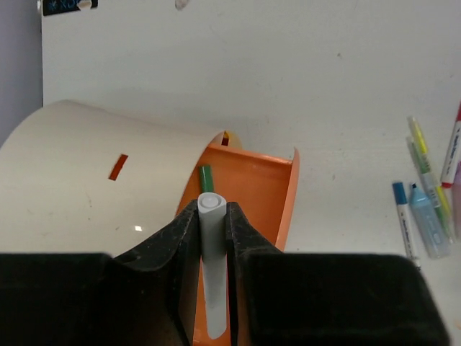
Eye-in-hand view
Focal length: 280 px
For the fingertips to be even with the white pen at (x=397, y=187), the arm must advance 15.5 cm.
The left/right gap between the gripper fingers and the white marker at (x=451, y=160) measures 31.4 cm to the right.
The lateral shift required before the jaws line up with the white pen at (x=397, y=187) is 24.5 cm to the right.
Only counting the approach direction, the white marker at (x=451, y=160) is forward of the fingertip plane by 17.9 cm.
